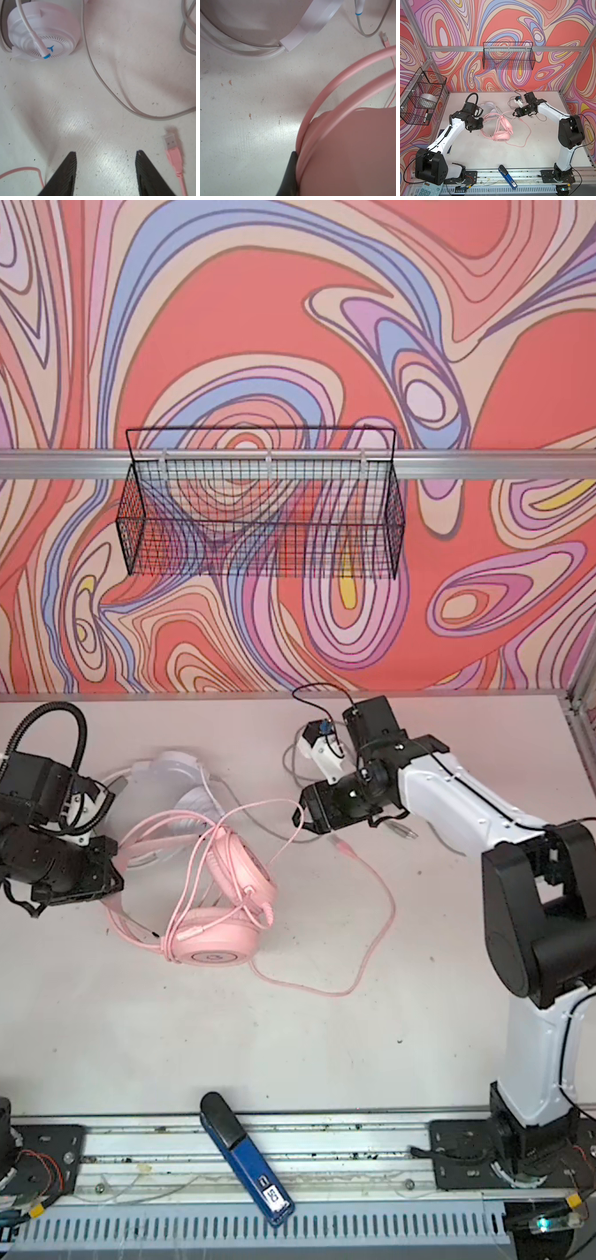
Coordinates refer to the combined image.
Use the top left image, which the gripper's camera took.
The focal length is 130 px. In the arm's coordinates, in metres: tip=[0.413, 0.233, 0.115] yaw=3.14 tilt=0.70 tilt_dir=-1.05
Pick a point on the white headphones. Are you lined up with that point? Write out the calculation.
White headphones: at (43, 29)
Going straight down, the gripper lands at: (132, 129)
Gap right in the image ≈ -0.090 m
Gap up in the image ≈ 0.122 m
Image right, in the arm's axes = (cos(yaw), sin(yaw)) = (cos(3.14), sin(3.14)) = (-1.000, 0.002)
Image up, in the arm's axes = (-sin(yaw), cos(yaw)) = (-0.002, -1.000)
Move = gap right × image right + gap up × image up = -0.090 × (-1.000, 0.002) + 0.122 × (-0.002, -1.000) = (0.090, -0.122) m
Target = tip + move = (0.413, 0.233) + (0.090, -0.122) = (0.503, 0.111) m
Distance to move = √(0.090² + (-0.122)²) = 0.152 m
Lined up (within 0.02 m)? 0.152 ≥ 0.02, so no
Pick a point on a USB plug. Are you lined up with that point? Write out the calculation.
USB plug: at (171, 147)
Going straight down, the gripper lands at: (132, 129)
Gap right in the image ≈ 0.051 m
Gap up in the image ≈ -0.015 m
Image right, in the arm's axes = (cos(yaw), sin(yaw)) = (cos(3.14), sin(3.14)) = (-1.000, 0.002)
Image up, in the arm's axes = (-sin(yaw), cos(yaw)) = (-0.002, -1.000)
Move = gap right × image right + gap up × image up = 0.051 × (-1.000, 0.002) + (-0.015) × (-0.002, -1.000) = (-0.051, 0.015) m
Target = tip + move = (0.413, 0.233) + (-0.051, 0.015) = (0.362, 0.248) m
Distance to move = √((-0.051)² + 0.015²) = 0.053 m
Lined up (within 0.02 m)? 0.053 ≥ 0.02, so no
